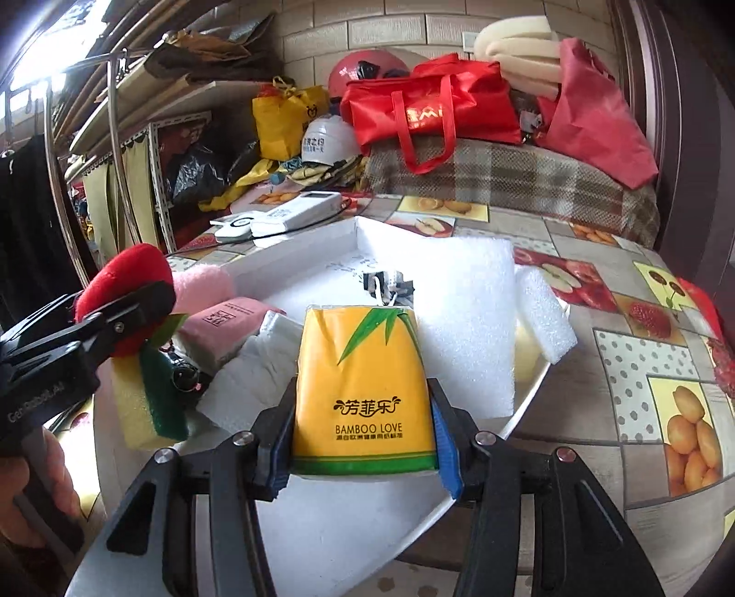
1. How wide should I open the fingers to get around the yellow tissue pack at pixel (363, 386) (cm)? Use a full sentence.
A gripper closing on the yellow tissue pack at pixel (363, 386) needs an opening of about 4.8 cm.
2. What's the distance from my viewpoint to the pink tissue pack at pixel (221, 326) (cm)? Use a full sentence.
In camera coordinates, the pink tissue pack at pixel (221, 326) has a depth of 16.2 cm.
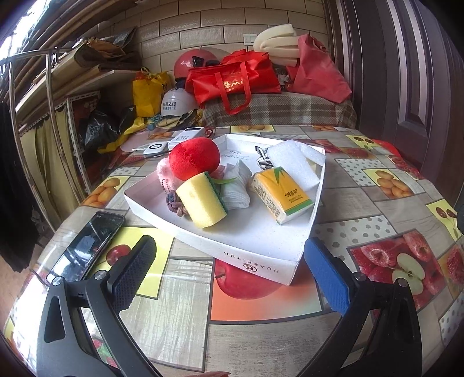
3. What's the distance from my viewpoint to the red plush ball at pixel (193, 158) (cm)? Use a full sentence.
In camera coordinates, the red plush ball at pixel (193, 158) has a depth of 19.9 cm.
